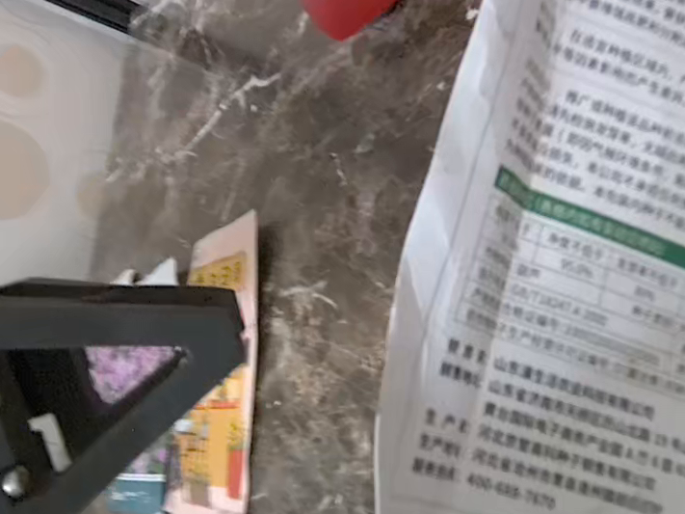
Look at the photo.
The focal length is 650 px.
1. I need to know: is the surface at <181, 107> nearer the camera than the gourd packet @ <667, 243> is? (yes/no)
No.
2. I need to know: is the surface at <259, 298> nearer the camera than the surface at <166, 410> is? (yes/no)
No.
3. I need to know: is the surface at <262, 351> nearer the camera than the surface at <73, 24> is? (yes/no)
Yes.
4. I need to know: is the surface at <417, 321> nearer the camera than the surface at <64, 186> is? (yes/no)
Yes.
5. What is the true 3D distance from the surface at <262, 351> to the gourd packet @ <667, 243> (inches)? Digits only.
11.1
